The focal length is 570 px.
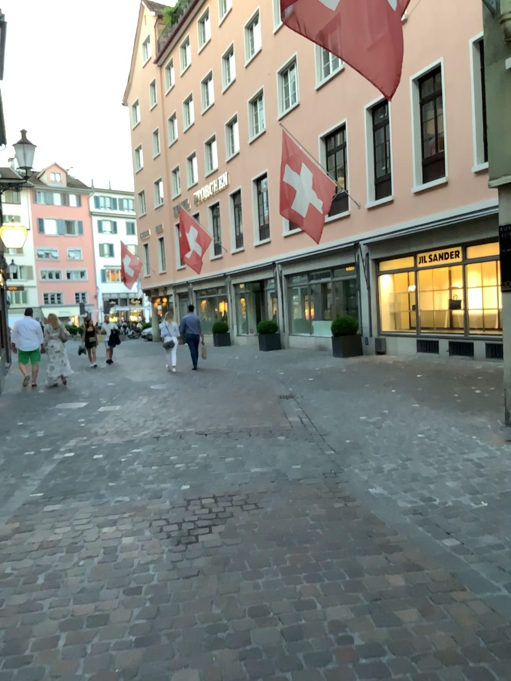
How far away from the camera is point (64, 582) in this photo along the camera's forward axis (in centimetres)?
289

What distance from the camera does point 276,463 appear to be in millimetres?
4945

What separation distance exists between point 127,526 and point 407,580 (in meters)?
1.75

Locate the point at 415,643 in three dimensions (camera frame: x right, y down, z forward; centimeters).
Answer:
(62, 120, 221)

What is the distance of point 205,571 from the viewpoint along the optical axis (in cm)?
290

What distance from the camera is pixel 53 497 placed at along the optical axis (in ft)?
14.0

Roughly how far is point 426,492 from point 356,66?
135 inches

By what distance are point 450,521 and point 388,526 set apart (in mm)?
382

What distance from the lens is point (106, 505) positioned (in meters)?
4.02

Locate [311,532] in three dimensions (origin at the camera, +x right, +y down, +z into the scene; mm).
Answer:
(338, 1179, 3385)

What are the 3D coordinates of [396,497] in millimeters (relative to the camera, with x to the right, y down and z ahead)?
(981, 1135, 3945)

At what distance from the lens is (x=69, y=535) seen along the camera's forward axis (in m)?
3.52

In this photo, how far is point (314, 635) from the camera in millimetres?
2291

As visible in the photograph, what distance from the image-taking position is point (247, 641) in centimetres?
228

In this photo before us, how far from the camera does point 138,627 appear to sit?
242cm
